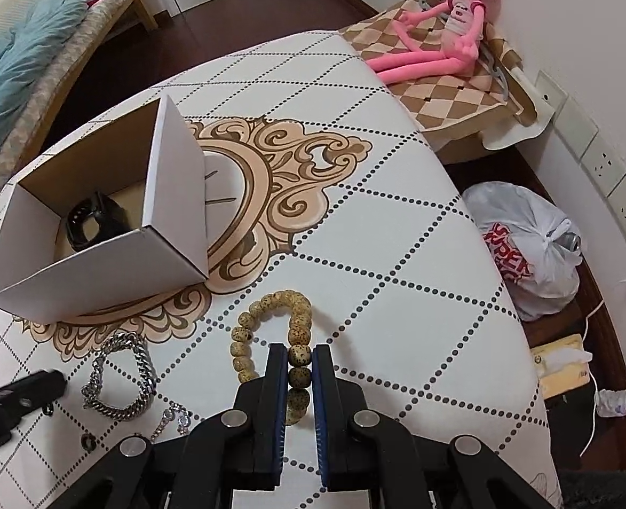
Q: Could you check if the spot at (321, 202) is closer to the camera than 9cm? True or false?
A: False.
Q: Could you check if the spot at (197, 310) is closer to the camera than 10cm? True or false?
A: False.
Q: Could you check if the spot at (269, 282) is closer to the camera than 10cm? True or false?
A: False.
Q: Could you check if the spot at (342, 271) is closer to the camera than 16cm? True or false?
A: False.
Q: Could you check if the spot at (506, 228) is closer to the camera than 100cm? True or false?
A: True.
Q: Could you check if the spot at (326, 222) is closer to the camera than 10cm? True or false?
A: False.
